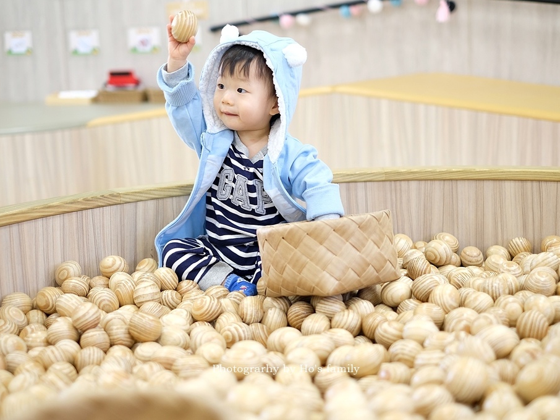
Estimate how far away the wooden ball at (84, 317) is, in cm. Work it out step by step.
Edges: (74, 326), (98, 307)
True size ~ 4.9 cm
Apparent size = sqrt((98 - 74)**2 + (326 - 307)**2) = 31 px
Focal length ~ 640 px
Depth = focal length * true size / apparent size = 640 * 4.9 / 31 = 101.2 cm
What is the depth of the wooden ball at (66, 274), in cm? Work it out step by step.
Edges: (54, 278), (80, 266)
True size ~ 5.3 cm
Apparent size = sqrt((80 - 54)**2 + (278 - 266)**2) = 29 px
Depth = focal length * true size / apparent size = 640 * 5.3 / 29 = 117.0 cm
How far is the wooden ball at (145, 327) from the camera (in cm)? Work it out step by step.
Edges: (127, 327), (162, 327)
True size ~ 5.3 cm
Apparent size = 162 - 127 = 35 px
Depth = focal length * true size / apparent size = 640 * 5.3 / 35 = 96.9 cm
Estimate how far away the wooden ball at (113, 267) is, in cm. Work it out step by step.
Edges: (99, 266), (128, 266)
True size ~ 5.7 cm
Apparent size = 128 - 99 = 29 px
Depth = focal length * true size / apparent size = 640 * 5.7 / 29 = 125.8 cm
